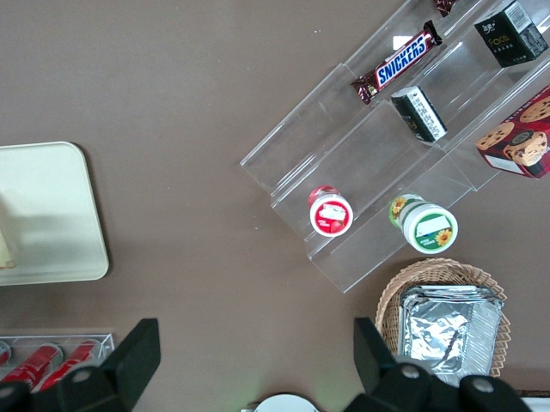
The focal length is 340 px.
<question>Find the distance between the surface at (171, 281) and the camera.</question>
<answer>about 64.0 centimetres</answer>
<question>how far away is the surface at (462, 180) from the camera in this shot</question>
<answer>about 48.5 centimetres</answer>
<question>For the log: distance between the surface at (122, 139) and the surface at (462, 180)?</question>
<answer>about 53.5 centimetres</answer>
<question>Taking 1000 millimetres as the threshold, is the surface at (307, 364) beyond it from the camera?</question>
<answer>no</answer>
